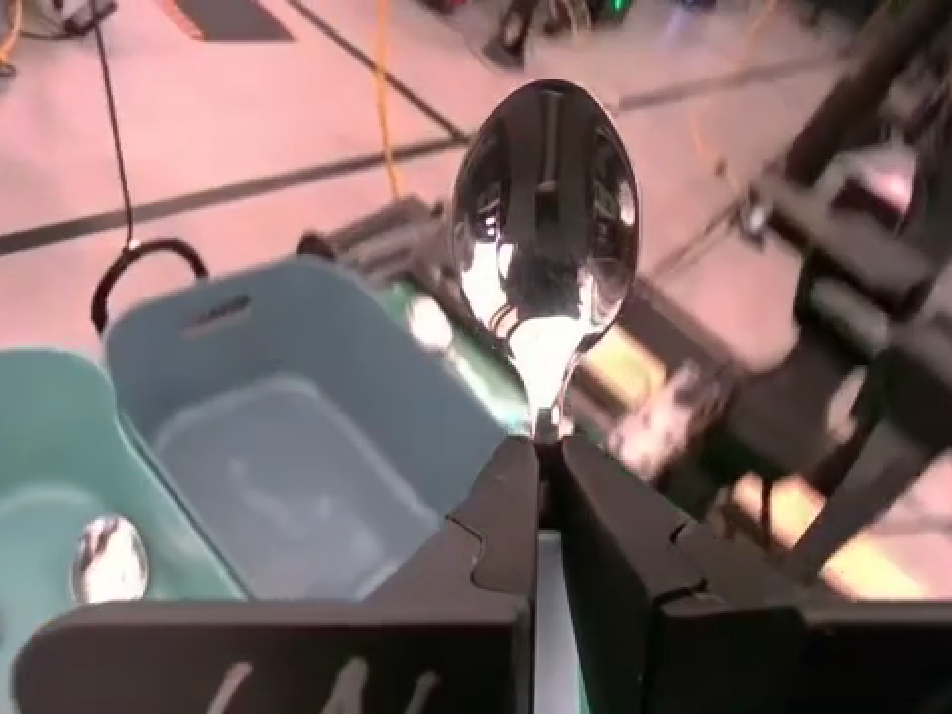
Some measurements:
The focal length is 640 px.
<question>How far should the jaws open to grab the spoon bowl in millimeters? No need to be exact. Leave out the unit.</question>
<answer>31</answer>
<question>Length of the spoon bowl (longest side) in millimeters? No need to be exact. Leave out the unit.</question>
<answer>58</answer>
